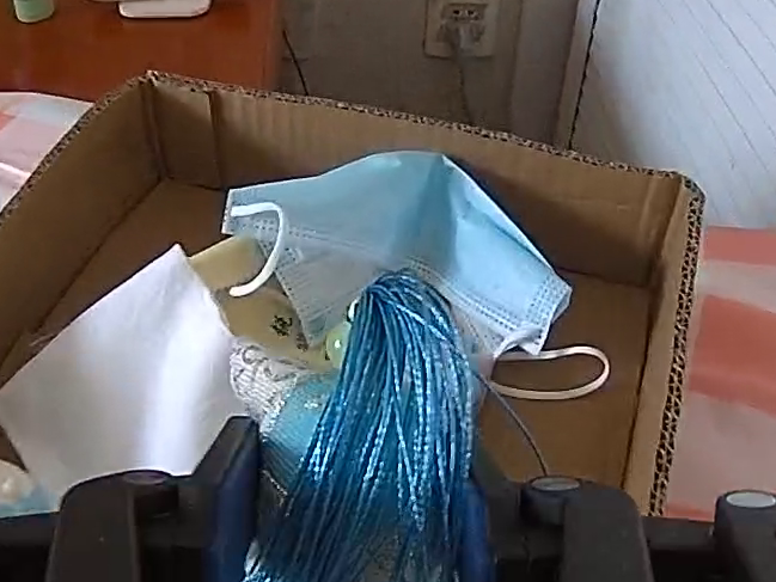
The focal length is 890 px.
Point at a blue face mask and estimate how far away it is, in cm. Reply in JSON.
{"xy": [385, 212], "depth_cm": 35.1}
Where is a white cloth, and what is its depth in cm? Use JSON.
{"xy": [133, 385], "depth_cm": 30.4}
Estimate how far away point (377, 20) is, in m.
1.02
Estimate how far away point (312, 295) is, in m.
0.34
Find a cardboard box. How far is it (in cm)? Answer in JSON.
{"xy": [146, 169], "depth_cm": 41.7}
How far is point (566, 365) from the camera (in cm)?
34.8
